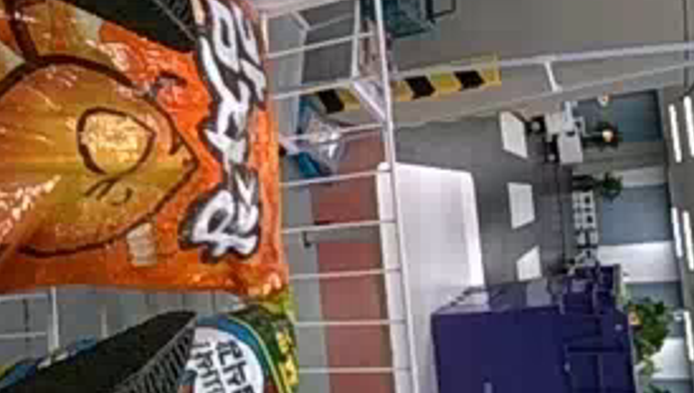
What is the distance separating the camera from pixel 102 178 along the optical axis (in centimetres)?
18.3

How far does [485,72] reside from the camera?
1813 mm

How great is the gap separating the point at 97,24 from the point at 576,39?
189.1 centimetres

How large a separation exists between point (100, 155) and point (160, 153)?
0.022m

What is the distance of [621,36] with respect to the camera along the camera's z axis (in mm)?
1717

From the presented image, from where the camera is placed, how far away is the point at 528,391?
872mm

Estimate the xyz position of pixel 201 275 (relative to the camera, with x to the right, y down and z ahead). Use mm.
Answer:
(-64, 35, 254)

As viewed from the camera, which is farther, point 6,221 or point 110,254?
point 110,254

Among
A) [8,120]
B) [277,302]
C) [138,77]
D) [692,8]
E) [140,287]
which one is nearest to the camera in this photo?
[8,120]

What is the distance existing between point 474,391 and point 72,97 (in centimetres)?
88.8

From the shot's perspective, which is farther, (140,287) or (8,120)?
(140,287)

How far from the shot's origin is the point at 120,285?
0.726 ft

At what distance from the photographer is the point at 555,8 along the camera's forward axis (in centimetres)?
180.4

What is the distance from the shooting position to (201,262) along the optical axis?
0.247 m

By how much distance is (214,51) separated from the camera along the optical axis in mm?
223

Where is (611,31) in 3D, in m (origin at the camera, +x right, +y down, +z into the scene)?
(0.886, -0.552, 1.728)

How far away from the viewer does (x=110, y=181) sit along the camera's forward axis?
0.608ft

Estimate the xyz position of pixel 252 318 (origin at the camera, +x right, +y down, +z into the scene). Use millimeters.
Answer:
(-44, 57, 268)

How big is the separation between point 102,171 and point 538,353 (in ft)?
2.698

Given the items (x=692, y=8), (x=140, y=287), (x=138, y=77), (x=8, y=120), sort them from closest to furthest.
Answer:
(x=8, y=120), (x=138, y=77), (x=140, y=287), (x=692, y=8)

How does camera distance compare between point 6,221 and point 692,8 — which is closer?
point 6,221

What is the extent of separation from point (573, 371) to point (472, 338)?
17.1 cm

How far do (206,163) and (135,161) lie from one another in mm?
31
